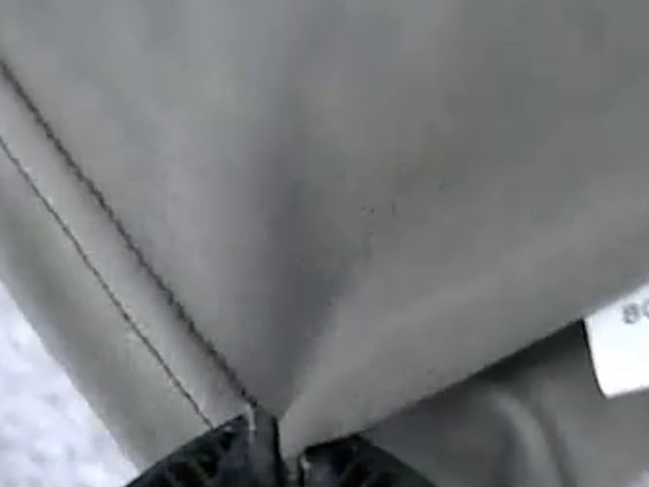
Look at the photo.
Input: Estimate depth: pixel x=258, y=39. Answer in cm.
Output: ~14.7 centimeters
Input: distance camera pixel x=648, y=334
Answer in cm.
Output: ~14.3 centimeters
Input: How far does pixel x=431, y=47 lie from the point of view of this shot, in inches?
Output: ~5.7 inches
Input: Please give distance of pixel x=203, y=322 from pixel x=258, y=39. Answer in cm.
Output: ~4.8 centimeters
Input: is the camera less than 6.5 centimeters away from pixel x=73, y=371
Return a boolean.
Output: False
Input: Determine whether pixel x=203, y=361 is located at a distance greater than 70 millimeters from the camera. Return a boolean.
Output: True
